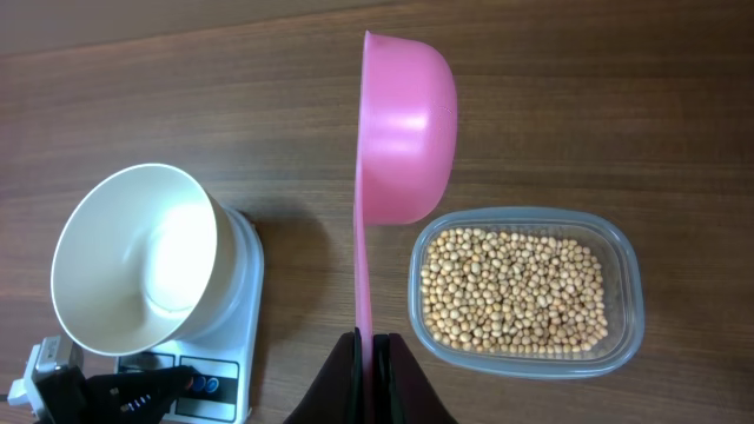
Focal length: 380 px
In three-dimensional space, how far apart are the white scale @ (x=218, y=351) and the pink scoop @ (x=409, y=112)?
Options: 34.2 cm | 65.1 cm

34.2 cm

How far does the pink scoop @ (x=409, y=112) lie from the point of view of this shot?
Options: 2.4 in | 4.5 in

4.5 in

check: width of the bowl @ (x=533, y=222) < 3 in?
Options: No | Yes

No

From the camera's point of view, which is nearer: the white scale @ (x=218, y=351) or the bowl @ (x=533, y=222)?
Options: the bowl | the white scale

the bowl

